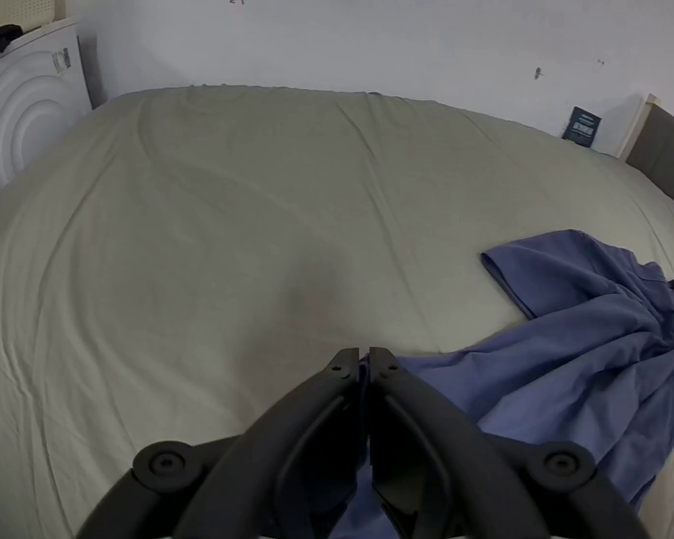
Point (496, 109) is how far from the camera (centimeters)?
72.7 centimeters
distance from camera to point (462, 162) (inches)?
17.3 inches
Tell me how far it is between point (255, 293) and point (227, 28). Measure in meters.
0.864 meters
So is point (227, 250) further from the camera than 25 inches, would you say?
no
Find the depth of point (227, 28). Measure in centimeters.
58.9 centimeters
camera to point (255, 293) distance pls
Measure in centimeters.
24.7 centimeters
